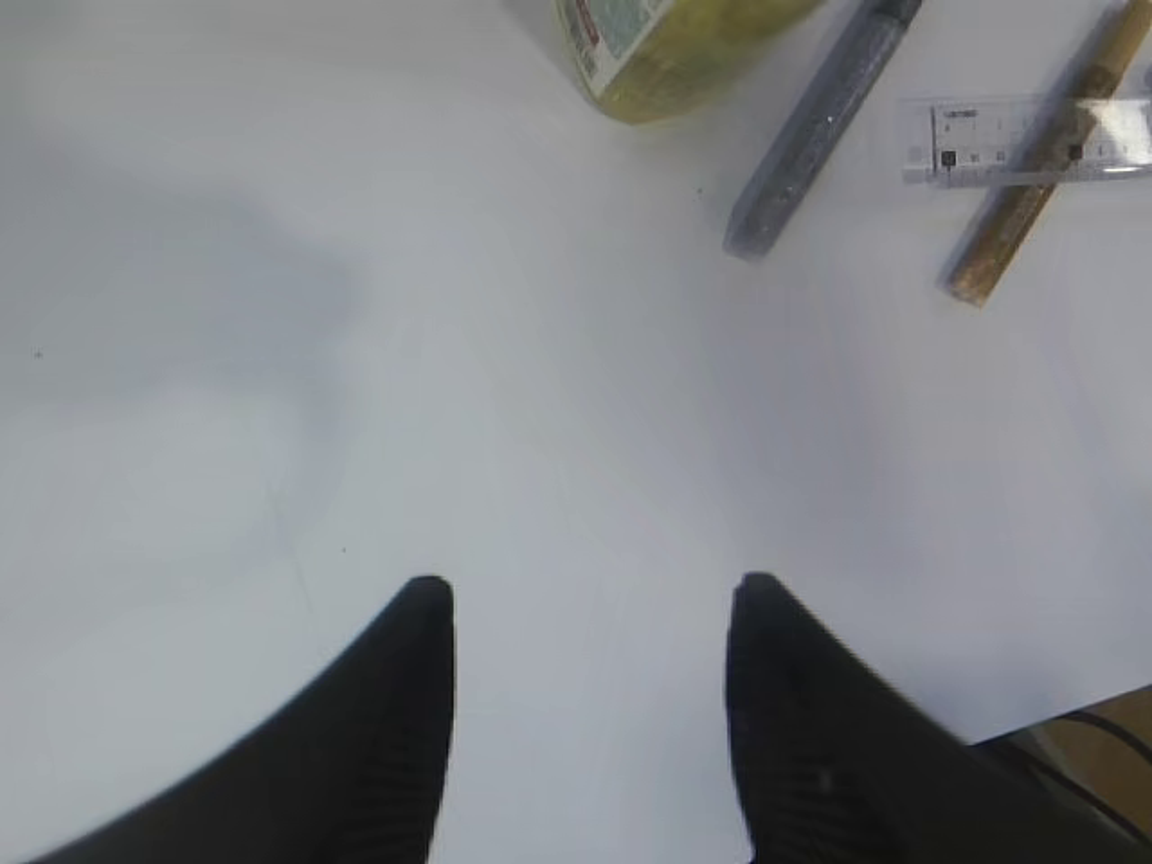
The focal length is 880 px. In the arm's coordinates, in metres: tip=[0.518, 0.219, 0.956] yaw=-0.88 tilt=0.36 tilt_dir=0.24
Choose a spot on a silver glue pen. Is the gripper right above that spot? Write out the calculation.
Silver glue pen: pixel (789, 170)
Going straight down, the gripper lands at: (498, 468)
Gap right in the picture ≈ 0.102 m
Gap up in the picture ≈ 0.106 m
Picture right, in the arm's axes = (cos(yaw), sin(yaw)) = (cos(-0.88), sin(-0.88)) = (0.637, -0.771)
Picture up, in the arm's axes = (-sin(yaw), cos(yaw)) = (0.771, 0.637)
Move = gap right × picture right + gap up × picture up = 0.102 × (0.637, -0.771) + 0.106 × (0.771, 0.637) = (0.147, -0.011) m
Goal = tip + move = (0.518, 0.219) + (0.147, -0.011) = (0.665, 0.208) m
Length of the move = √(0.147² + (-0.011)²) = 0.147 m
Lined up (within 0.02 m)? 0.147 ≥ 0.02, so no
